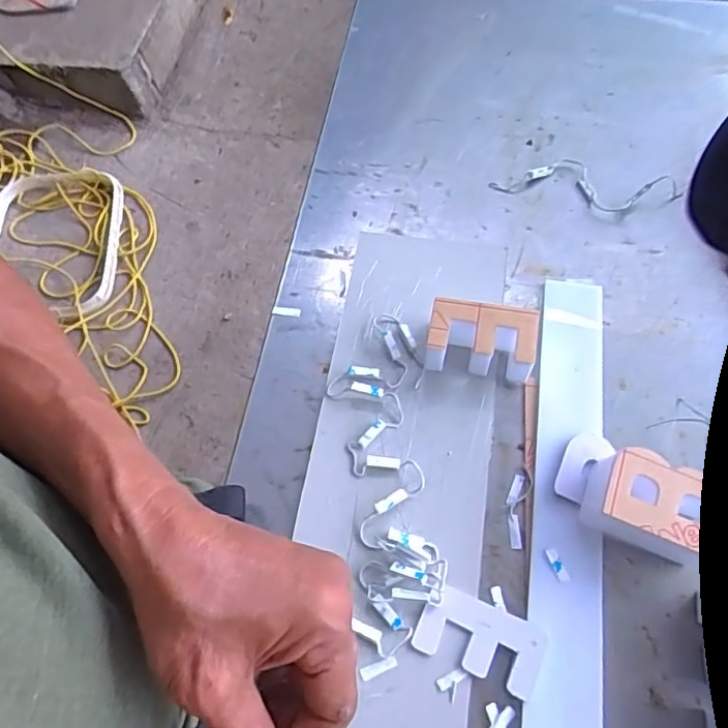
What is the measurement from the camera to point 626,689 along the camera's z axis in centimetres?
38.9

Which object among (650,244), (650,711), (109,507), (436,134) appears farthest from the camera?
(436,134)

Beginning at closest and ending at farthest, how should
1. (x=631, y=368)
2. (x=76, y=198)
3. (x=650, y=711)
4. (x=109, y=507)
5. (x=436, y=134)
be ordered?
(x=109, y=507) → (x=650, y=711) → (x=631, y=368) → (x=436, y=134) → (x=76, y=198)

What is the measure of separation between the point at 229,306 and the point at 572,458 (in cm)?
111.2

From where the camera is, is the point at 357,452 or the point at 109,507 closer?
the point at 109,507

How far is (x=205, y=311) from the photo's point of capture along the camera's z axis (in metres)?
1.432

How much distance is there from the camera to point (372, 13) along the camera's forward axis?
709mm

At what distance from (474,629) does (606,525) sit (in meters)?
0.122

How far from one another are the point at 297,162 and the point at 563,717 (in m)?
1.433

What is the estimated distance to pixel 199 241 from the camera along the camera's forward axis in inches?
60.37

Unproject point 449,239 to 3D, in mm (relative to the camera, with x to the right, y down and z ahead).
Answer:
(80, -117, 553)

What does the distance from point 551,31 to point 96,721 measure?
2.520 ft

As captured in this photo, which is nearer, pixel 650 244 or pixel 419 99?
pixel 650 244

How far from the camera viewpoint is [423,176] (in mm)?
585

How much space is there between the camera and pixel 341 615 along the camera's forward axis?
0.239 metres

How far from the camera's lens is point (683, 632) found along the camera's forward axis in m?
0.405

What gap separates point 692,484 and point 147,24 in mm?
1810

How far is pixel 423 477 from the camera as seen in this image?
17.58 inches

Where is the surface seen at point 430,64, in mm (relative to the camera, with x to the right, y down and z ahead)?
(75, -336, 662)

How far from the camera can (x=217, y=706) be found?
0.737 feet

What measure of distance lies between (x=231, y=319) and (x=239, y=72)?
836 millimetres

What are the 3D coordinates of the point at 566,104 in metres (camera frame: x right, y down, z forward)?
(0.214, -0.274, 0.623)
